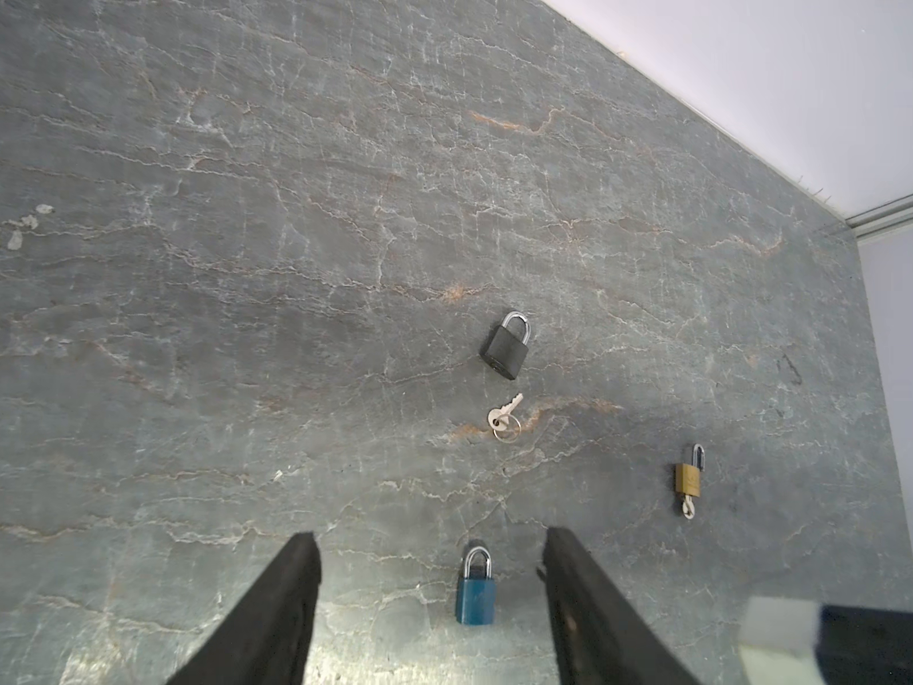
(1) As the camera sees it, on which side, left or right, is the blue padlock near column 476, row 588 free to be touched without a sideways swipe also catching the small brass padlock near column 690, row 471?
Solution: left
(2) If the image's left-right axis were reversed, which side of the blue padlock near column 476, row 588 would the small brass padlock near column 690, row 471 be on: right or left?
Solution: left
